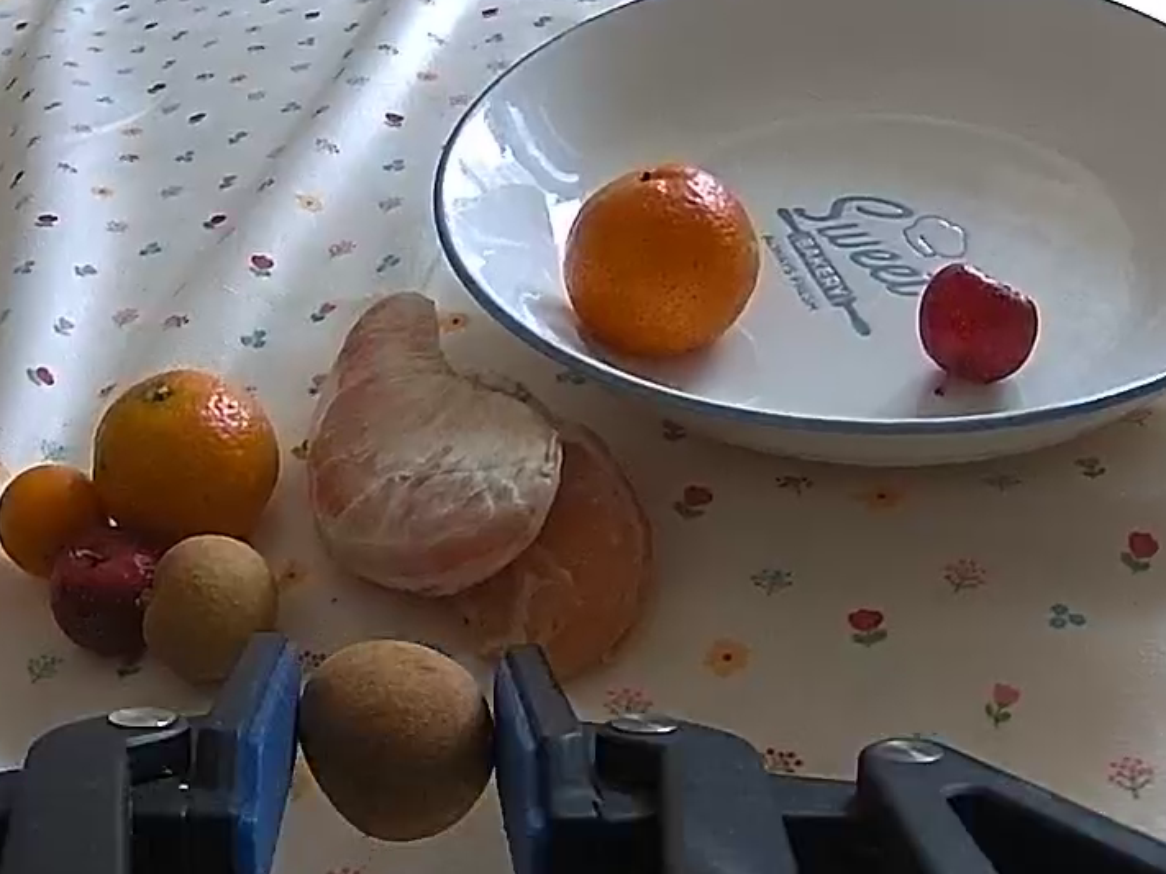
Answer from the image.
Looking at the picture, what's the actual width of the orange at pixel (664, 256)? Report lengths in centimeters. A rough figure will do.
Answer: approx. 4cm
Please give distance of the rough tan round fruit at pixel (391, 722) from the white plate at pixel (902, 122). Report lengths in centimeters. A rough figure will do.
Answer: approx. 26cm
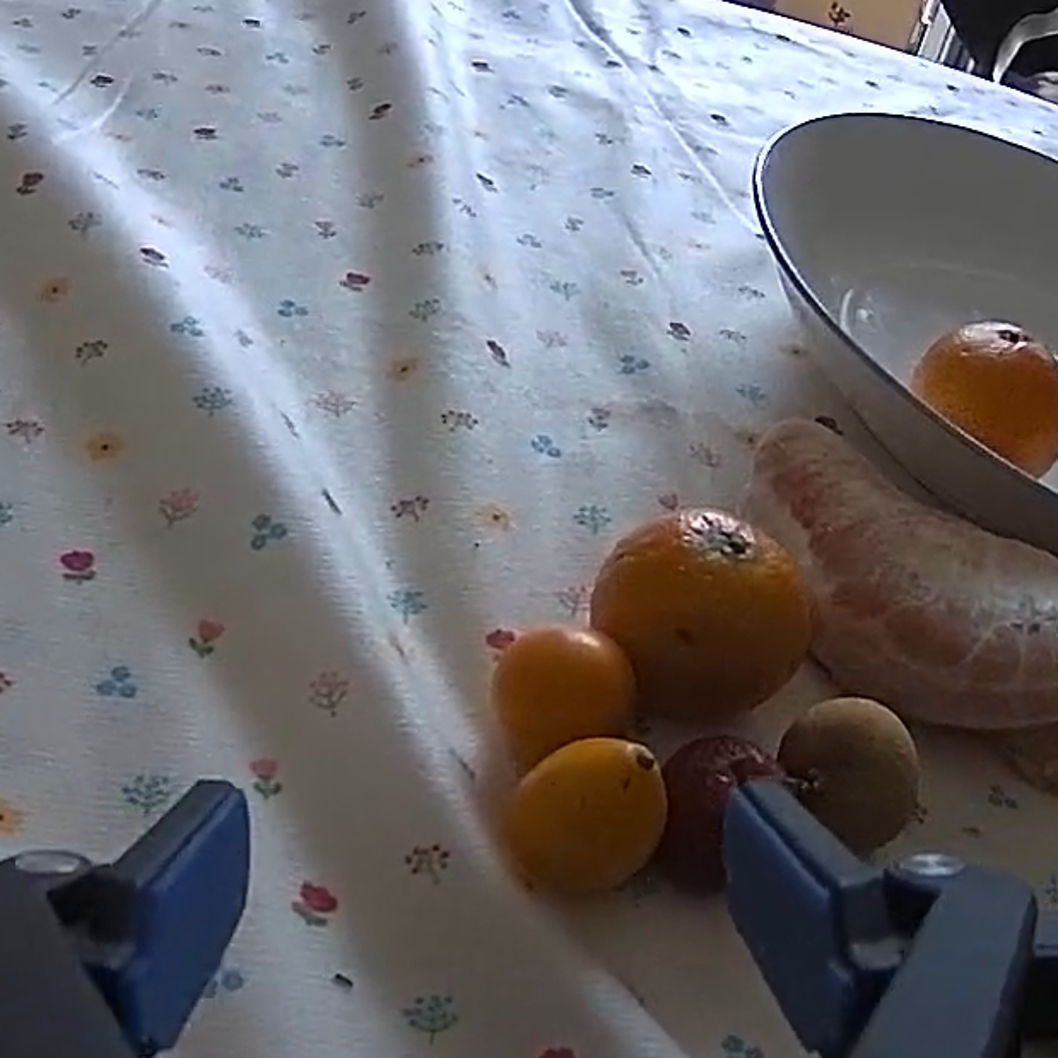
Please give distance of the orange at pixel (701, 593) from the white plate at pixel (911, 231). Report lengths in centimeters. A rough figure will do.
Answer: approx. 21cm
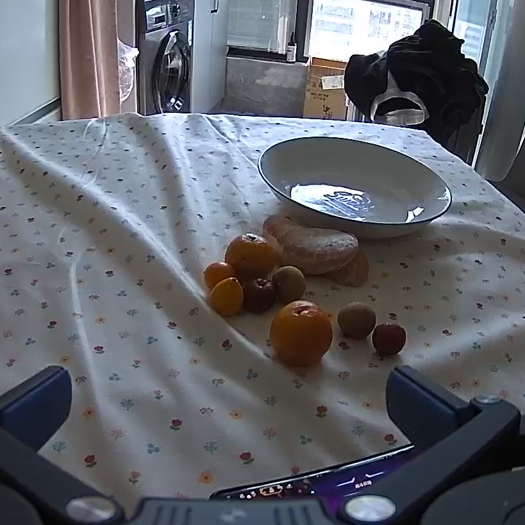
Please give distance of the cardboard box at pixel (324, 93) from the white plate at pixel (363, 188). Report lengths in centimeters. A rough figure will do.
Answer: approx. 223cm
